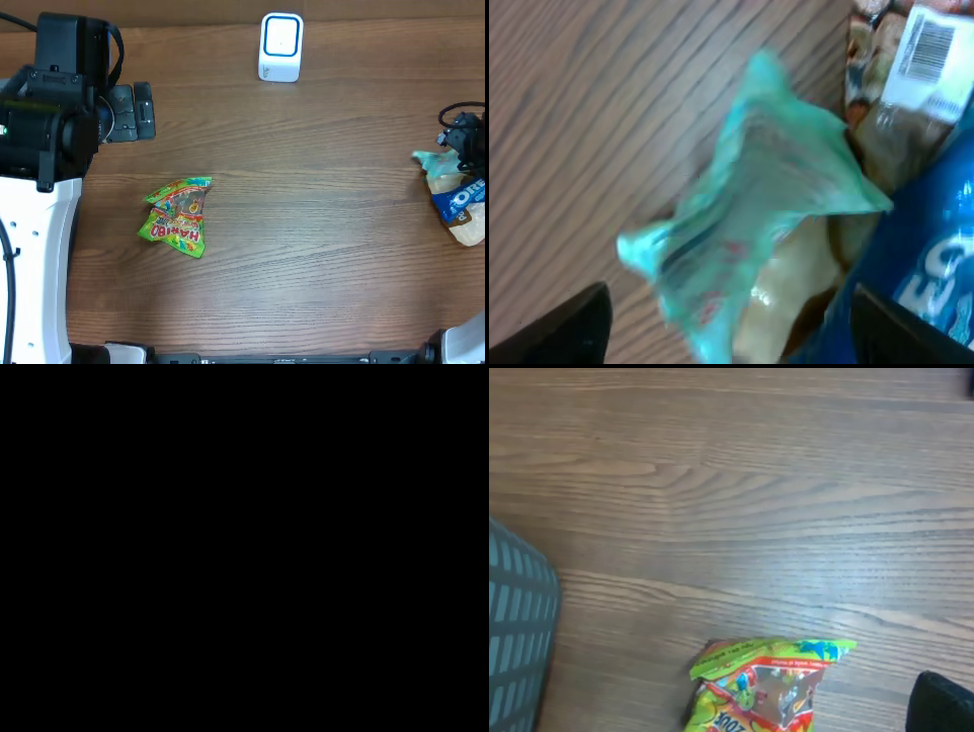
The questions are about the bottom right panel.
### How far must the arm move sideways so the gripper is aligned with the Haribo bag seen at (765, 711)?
right by 8.5 cm

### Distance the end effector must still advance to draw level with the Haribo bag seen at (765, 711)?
approximately 20.8 cm

